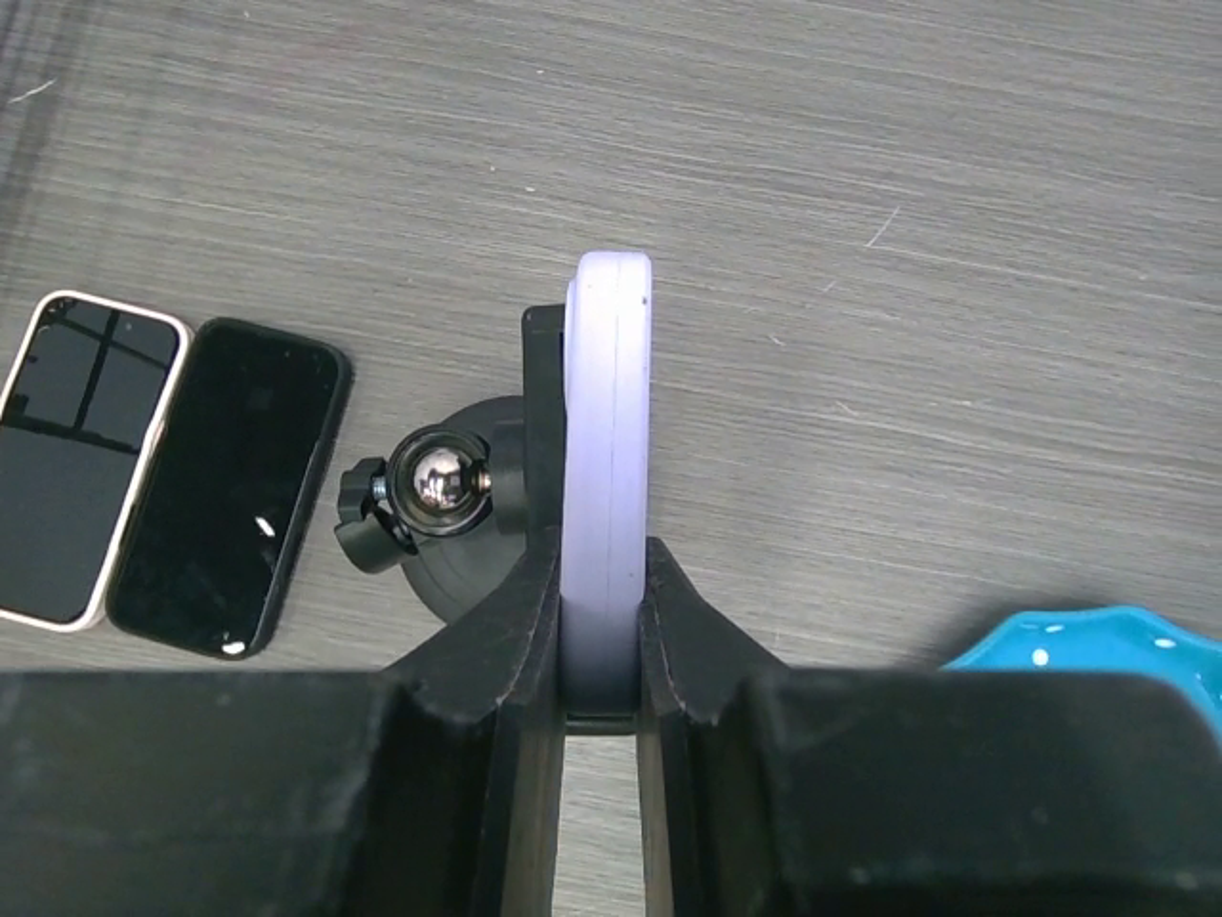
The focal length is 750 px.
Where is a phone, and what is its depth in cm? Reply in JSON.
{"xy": [252, 421], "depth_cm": 34.2}
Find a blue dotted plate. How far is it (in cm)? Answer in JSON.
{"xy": [1121, 639], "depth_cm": 33.6}
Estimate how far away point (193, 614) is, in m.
0.332
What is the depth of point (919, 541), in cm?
35.3
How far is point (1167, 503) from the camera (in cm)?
35.8
